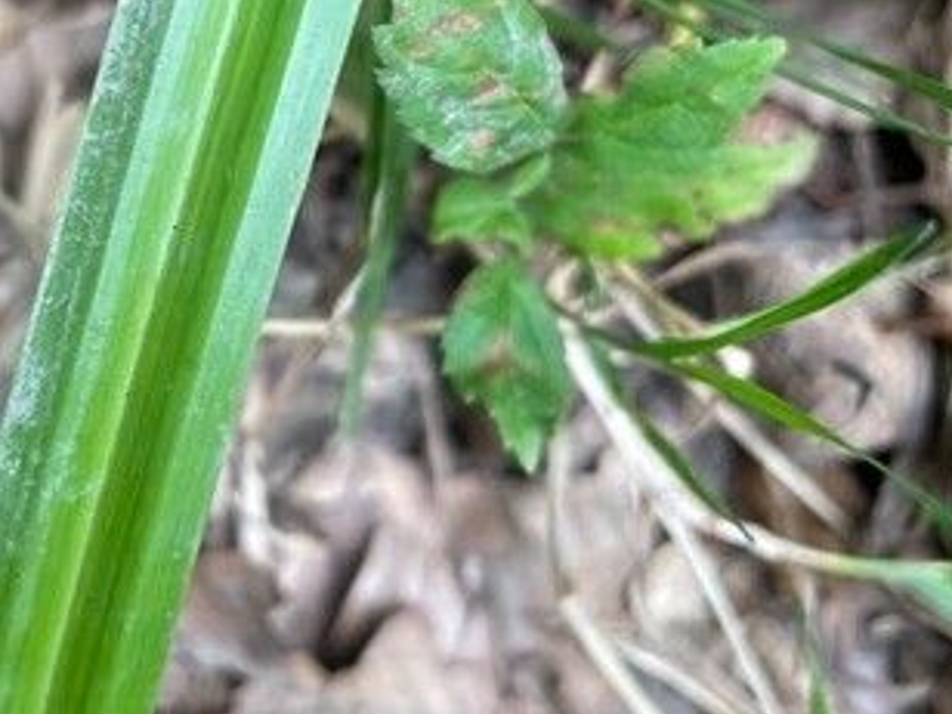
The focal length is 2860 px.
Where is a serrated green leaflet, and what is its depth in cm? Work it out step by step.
Pixel: (666, 153)
Endpoints: (542, 230), (783, 54)
Size in the image = sqrt((783 - 542)^2 + (230 - 54)^2) = 298 px
Real size: about 3.2 cm
Depth = focal length * real size / size in the image = 2860 * 3.2 / 298 = 30.7 cm
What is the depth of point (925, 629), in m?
0.359
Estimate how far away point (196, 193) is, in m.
0.271
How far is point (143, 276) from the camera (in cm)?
27.0
